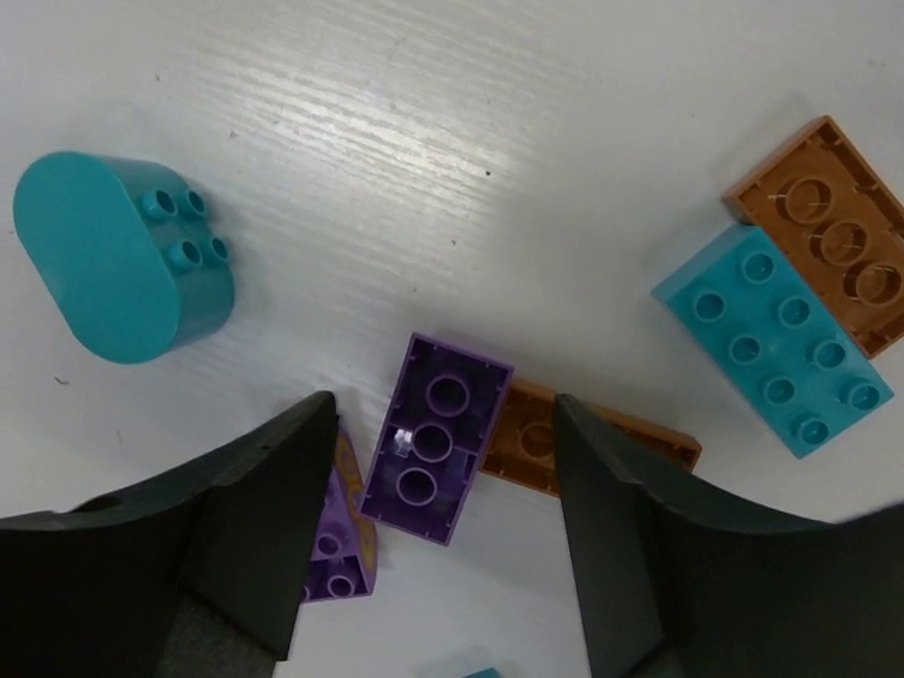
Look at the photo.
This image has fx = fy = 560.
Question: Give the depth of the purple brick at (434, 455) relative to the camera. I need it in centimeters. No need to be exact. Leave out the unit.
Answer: 17

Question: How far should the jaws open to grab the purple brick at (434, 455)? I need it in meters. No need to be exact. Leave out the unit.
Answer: 0.03

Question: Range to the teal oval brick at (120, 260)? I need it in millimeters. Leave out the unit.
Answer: 156

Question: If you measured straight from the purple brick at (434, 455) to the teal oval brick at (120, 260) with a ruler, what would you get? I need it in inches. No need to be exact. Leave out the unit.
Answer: 4

